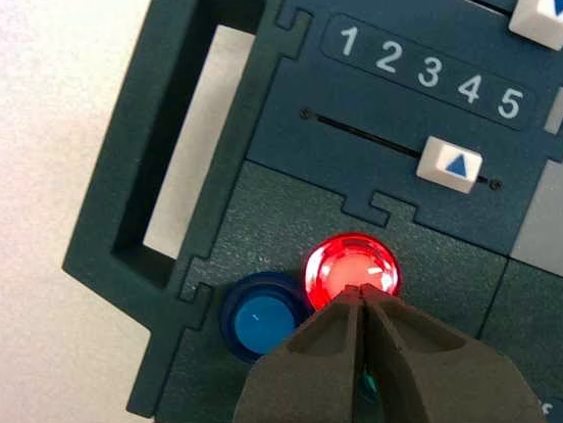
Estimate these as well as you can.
I need the actual distance from the round blue button near column 263, row 321 to pixel column 415, row 196, not the on-screen one. 2.6 inches
Locate the glowing round red button with one point. column 352, row 270
